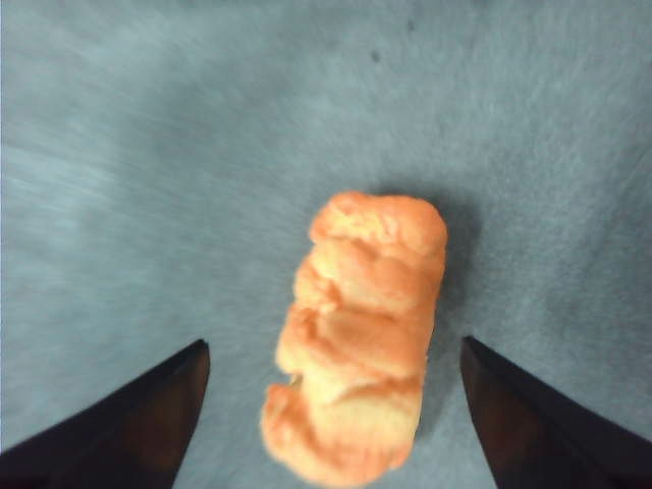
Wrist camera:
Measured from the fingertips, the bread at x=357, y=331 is 1.4 in away.
